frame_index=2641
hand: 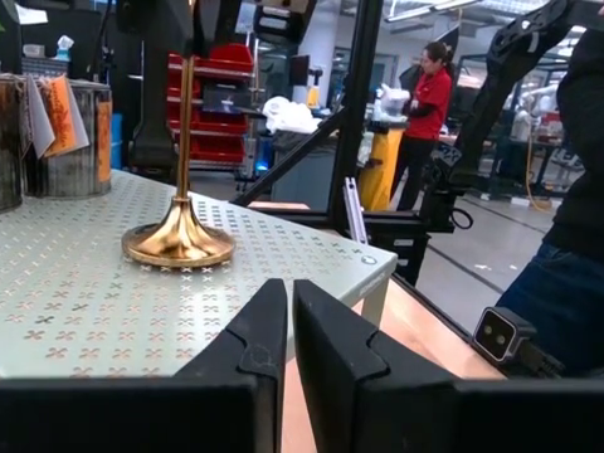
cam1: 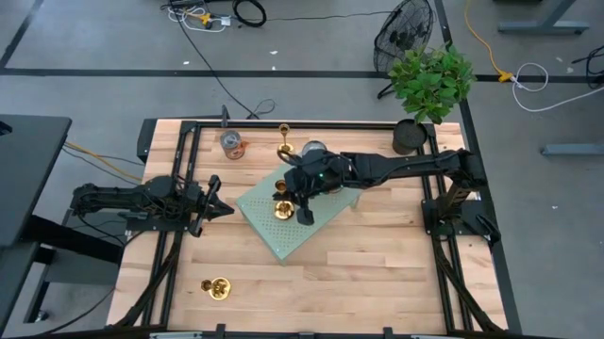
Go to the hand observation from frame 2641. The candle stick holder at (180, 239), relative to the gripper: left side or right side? left
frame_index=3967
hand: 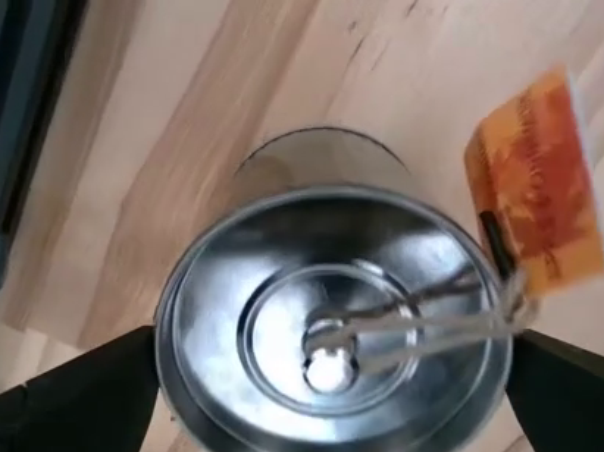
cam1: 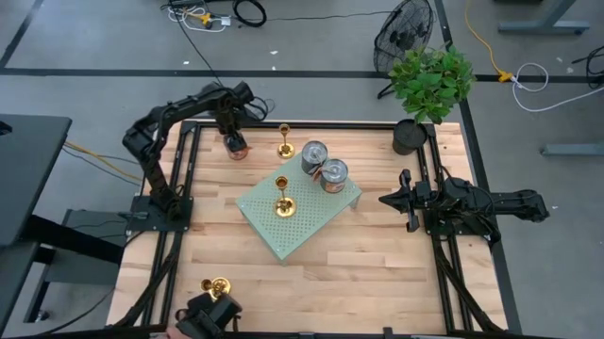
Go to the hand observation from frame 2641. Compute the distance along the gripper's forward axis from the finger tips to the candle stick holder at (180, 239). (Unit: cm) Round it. 13 cm
